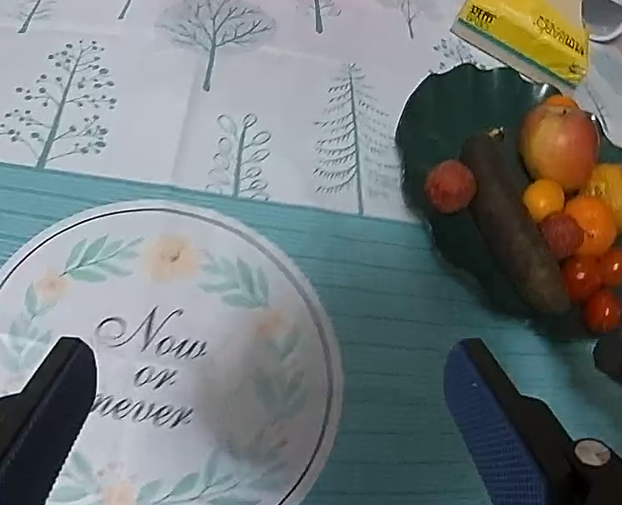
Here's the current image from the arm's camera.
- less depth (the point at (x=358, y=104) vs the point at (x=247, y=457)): The point at (x=247, y=457).
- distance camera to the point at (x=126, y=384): 24.5 centimeters.
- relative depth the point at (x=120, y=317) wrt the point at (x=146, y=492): 3.9 centimeters.
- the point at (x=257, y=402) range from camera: 25.7 centimeters.
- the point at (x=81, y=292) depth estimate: 26.2 centimeters.
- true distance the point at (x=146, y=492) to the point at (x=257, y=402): 7.4 centimeters.
